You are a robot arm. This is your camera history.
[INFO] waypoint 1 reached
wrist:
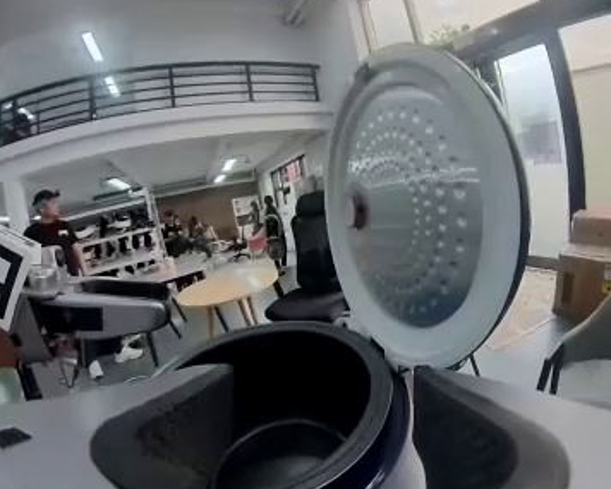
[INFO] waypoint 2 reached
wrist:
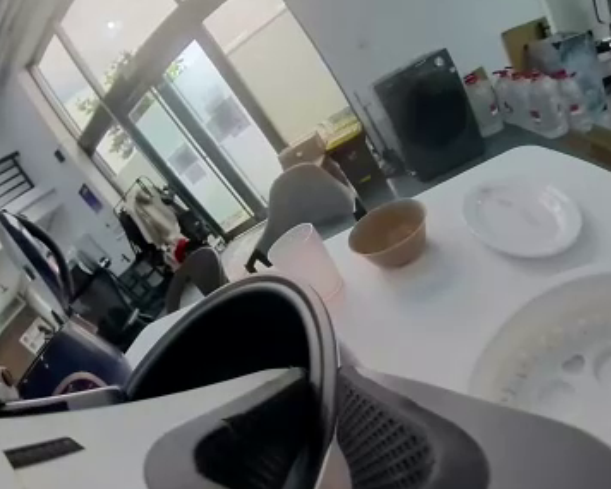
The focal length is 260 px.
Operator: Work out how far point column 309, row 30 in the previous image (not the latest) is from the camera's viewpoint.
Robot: 4.75m.
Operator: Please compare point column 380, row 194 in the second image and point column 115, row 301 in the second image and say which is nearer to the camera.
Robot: Point column 115, row 301 in the second image.
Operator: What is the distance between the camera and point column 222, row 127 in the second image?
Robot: 3.33m.
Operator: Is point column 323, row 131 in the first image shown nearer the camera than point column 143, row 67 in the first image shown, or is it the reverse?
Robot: Point column 143, row 67 in the first image shown.
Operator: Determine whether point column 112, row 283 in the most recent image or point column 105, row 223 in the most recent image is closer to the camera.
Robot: Point column 112, row 283 in the most recent image.
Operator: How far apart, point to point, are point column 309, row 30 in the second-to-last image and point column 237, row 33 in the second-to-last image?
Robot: 1.63m.
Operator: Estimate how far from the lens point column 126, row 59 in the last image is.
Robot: 2.79m.
